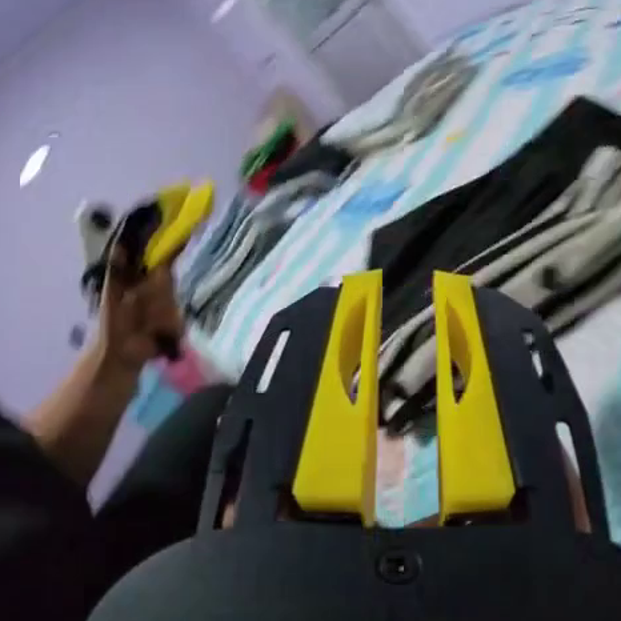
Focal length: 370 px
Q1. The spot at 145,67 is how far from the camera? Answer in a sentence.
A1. The estimated depth of the spot at 145,67 from the camera is 8.8 feet.

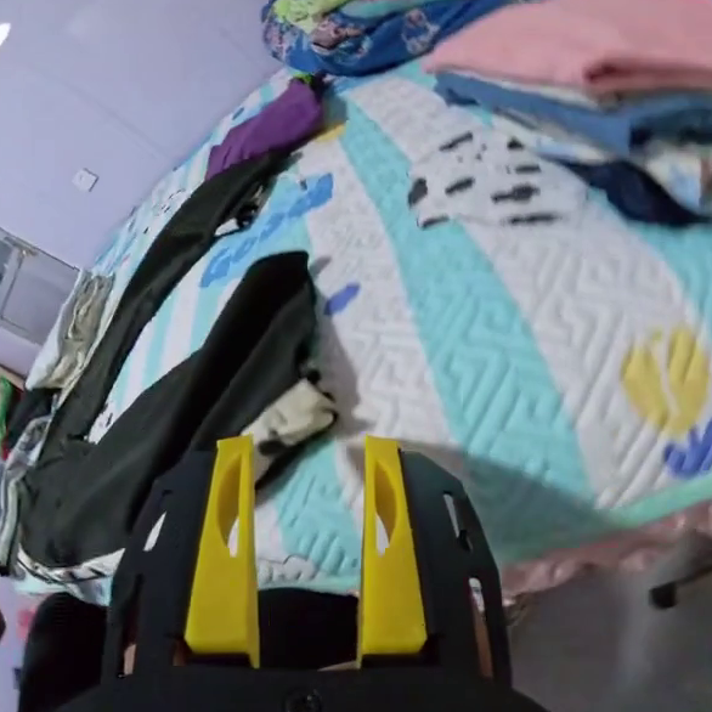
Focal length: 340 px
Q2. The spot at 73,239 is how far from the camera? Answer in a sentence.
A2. The estimated depth of the spot at 73,239 from the camera is 4.9 feet.

